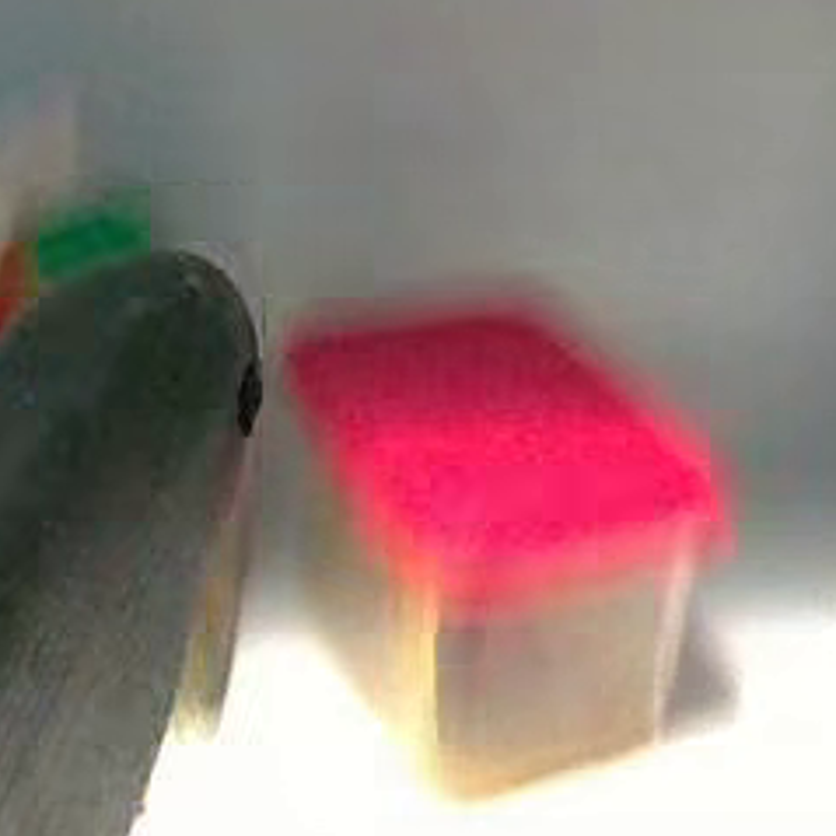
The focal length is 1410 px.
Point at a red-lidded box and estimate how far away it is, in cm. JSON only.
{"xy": [522, 519], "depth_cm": 26.1}
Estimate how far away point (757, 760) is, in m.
0.286
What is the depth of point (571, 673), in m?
0.270
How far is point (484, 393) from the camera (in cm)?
29.8
